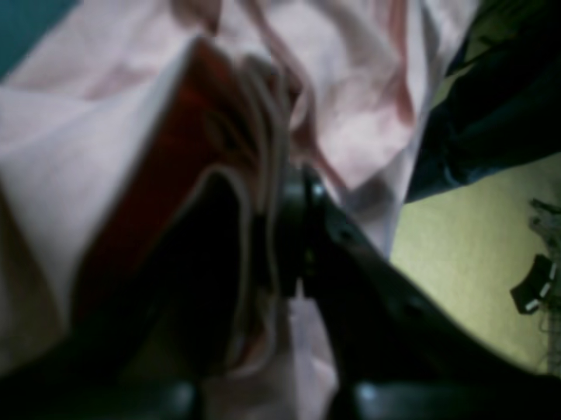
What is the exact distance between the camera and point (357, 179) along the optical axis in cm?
17.9

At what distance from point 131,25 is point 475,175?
809 millimetres

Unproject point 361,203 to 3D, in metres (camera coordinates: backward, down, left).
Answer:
(-0.194, -0.004, -0.049)

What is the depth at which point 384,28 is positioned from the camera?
0.199m

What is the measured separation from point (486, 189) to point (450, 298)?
531 millimetres

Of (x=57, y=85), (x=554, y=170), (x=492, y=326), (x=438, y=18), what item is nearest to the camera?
(x=57, y=85)

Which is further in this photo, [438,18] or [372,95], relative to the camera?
[438,18]

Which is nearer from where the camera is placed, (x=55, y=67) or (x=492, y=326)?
(x=55, y=67)

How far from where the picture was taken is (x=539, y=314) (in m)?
1.276

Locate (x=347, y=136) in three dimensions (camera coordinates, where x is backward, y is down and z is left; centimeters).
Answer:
(-18.5, -4.2, -3.9)

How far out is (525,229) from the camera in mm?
1376

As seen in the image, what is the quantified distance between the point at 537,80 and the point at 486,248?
2.765 feet

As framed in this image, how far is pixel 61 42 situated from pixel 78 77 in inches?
0.69

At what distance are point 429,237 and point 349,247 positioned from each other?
118.7 cm

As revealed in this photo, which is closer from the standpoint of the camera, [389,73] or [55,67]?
[55,67]

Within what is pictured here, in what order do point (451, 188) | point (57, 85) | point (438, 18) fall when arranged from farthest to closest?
1. point (451, 188)
2. point (438, 18)
3. point (57, 85)

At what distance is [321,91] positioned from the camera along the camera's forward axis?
0.575ft

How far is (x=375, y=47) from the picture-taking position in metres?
0.190

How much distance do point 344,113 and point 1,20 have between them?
0.170m

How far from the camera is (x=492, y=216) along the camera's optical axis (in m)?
1.309

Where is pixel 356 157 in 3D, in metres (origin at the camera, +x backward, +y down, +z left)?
(-0.182, -0.030, -0.043)

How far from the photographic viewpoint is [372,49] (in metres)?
0.190

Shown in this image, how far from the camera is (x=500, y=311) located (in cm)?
119.3
